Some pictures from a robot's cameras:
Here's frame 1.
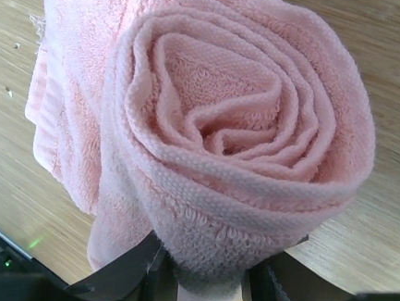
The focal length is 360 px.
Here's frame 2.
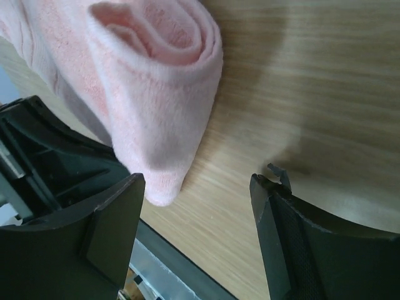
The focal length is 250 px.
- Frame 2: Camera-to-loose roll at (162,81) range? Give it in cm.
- 10.4 centimeters
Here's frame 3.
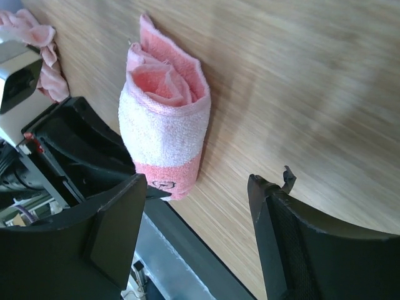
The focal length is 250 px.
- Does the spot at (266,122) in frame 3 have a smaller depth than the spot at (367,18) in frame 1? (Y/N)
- N
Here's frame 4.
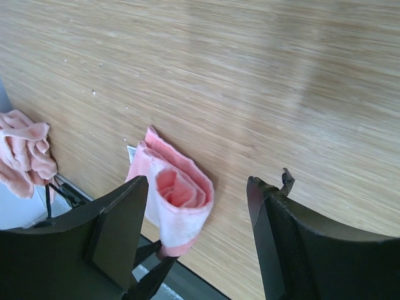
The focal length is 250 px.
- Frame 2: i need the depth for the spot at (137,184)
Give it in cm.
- 13.5 centimeters
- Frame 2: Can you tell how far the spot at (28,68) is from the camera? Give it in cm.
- 40.7 centimeters
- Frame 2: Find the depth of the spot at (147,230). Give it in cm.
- 43.2 centimeters
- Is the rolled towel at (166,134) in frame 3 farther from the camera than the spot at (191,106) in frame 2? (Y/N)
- Y
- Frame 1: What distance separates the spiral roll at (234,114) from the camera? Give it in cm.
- 9.7 centimeters
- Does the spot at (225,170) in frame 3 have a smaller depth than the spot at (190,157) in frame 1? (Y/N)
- N
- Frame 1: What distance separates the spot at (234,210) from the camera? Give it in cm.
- 8.7 centimeters
